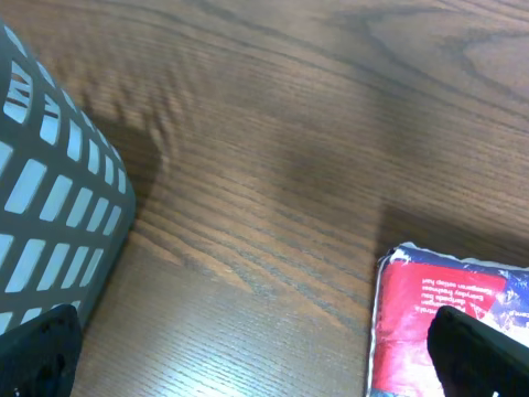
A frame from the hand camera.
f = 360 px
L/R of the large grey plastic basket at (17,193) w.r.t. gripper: left
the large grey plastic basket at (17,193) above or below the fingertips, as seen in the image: above
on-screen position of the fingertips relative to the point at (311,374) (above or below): above
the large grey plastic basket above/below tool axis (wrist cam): 0.9cm up
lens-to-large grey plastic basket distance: 15.0cm
